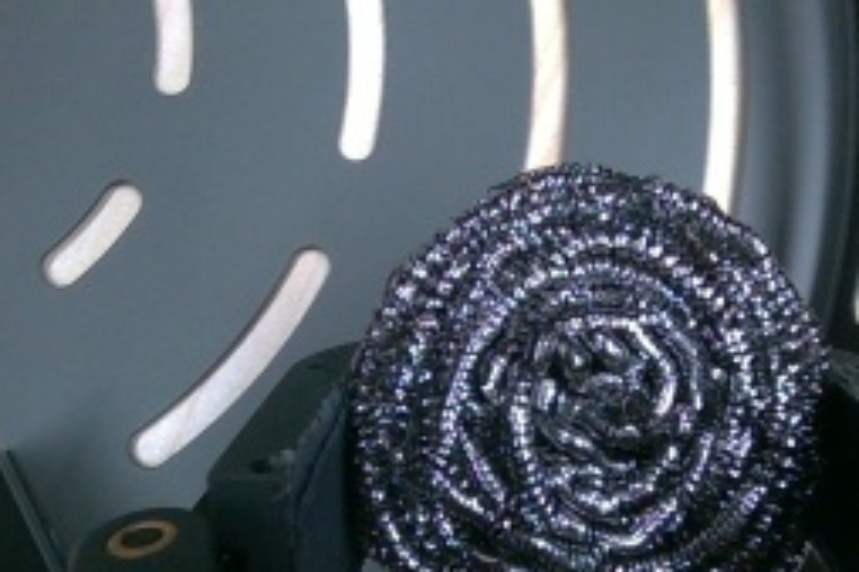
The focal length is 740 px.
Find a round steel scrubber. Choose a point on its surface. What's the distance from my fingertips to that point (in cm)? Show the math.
Where the fingertips would meet: pixel (580, 397), depth ≈ 11.4 cm
Round steel scrubber: pixel (590, 363), depth ≈ 7.9 cm
Ahead = object depth - fingertip depth = 7.9 - 11.4 = -3.5 cm
Right of the fingertips ≈ -0.2 cm
Down from the fingertips ≈ -0.6 cm
Total distance = √(ahead² + right² + down²) = √((-3.5)² + (-0.2)² + (-0.6)²) = 3.6 cm
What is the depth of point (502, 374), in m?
0.08
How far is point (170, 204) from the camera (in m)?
0.15
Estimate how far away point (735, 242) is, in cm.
8.2
